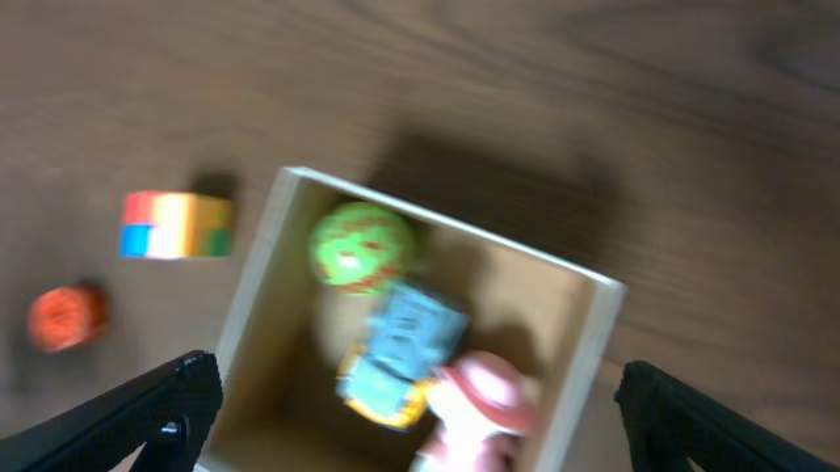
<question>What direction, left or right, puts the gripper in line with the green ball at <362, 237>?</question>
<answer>Left</answer>
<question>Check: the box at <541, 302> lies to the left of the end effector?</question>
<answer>No</answer>
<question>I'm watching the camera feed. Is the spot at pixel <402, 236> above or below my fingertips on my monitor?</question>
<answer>Above</answer>
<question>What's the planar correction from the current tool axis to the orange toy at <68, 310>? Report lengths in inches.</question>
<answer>Left: 12 inches / down: 5 inches</answer>
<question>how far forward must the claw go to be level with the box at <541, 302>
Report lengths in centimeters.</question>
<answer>Around 19 centimeters</answer>
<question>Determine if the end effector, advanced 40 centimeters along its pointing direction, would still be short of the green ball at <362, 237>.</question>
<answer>No</answer>
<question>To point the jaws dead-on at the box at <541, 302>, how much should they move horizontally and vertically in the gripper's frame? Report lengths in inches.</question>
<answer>Right: 4 inches / down: 4 inches</answer>
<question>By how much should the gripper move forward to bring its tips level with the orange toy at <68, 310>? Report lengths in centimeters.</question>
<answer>Around 23 centimeters</answer>
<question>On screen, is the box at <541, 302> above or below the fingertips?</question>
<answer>Above</answer>
